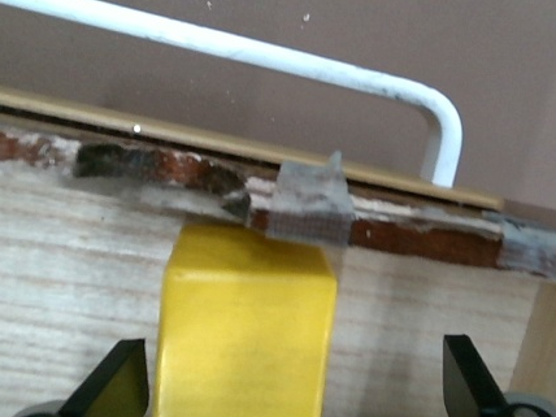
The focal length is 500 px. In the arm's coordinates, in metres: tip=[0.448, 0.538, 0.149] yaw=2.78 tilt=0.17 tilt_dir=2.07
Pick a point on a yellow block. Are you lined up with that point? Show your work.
Yellow block: pixel (246, 330)
Spot straight below the gripper: (296, 346)
Offset right in the picture ≈ -0.015 m
Offset up in the picture ≈ 0.018 m
Picture right, in the arm's axes = (cos(yaw), sin(yaw)) = (cos(2.78), sin(2.78)) = (-0.935, 0.354)
Picture up, in the arm's axes = (-sin(yaw), cos(yaw)) = (-0.354, -0.935)
Move = offset right * picture right + offset up * picture up = -0.015 * (-0.935, 0.354) + 0.018 * (-0.354, -0.935) = (0.008, -0.022) m
Target = tip + move = (0.448, 0.538) + (0.008, -0.022) = (0.456, 0.516) m
Length of the move = sqrt(0.008^2 + (-0.022)^2) = 0.023 m
Lined up (within 0.02 m)? 0.023 >= 0.02, so no
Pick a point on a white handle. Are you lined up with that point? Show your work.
White handle: pixel (211, 46)
Spot straight below the gripper: (296, 346)
Offset right in the picture ≈ -0.023 m
Offset up in the picture ≈ 0.096 m
Picture right, in the arm's axes = (cos(yaw), sin(yaw)) = (cos(2.78), sin(2.78)) = (-0.935, 0.354)
Picture up, in the arm's axes = (-sin(yaw), cos(yaw)) = (-0.354, -0.935)
Move = offset right * picture right + offset up * picture up = -0.023 * (-0.935, 0.354) + 0.096 * (-0.354, -0.935) = (-0.012, -0.098) m
Target = tip + move = (0.448, 0.538) + (-0.012, -0.098) = (0.436, 0.440) m
Length of the move = sqrt((-0.012)^2 + (-0.098)^2) = 0.099 m
Lined up (within 0.02 m)? 0.099 >= 0.02, so no
